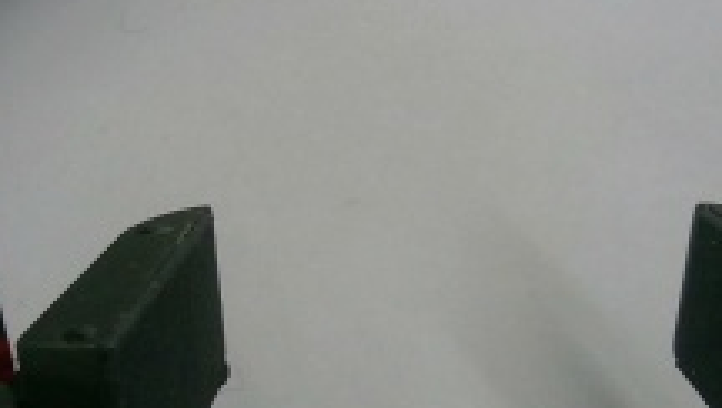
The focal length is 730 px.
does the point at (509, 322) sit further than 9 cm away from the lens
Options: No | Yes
Yes
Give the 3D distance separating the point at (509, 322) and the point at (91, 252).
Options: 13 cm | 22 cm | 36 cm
13 cm
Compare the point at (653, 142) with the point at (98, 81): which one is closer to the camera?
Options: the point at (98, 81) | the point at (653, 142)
the point at (653, 142)
